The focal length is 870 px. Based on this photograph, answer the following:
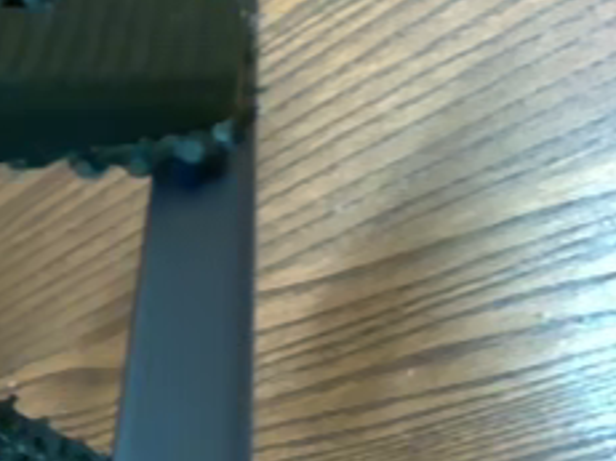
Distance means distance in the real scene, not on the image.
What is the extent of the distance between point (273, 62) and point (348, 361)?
10.9cm

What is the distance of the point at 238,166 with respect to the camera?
68mm

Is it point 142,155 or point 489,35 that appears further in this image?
point 489,35

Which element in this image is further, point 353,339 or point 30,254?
point 30,254

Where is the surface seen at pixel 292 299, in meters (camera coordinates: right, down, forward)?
(-0.006, 0.022, 0.278)

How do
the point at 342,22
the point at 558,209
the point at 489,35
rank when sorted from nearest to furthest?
the point at 558,209
the point at 489,35
the point at 342,22

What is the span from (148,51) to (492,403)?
0.21 m

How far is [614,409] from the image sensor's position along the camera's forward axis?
0.24 m

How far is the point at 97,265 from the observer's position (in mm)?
308

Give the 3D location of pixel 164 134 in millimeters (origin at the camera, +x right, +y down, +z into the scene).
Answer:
(-11, -7, 63)

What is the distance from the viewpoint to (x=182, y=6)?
0.222ft

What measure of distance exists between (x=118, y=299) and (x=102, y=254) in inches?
0.77

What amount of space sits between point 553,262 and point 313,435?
0.08 metres

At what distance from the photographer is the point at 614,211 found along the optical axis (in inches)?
9.95

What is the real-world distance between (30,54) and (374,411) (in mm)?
216

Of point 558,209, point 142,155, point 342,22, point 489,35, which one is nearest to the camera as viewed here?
point 142,155

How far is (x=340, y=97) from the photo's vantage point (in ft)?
0.96

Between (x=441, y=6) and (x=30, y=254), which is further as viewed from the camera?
(x=30, y=254)

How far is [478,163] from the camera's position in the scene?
0.27 meters

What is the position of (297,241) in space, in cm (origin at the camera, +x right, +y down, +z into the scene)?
(-0.5, 0.4, 28.3)

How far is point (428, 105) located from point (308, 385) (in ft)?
0.31

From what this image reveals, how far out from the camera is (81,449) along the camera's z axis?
0.12 meters

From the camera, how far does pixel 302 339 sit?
0.895ft
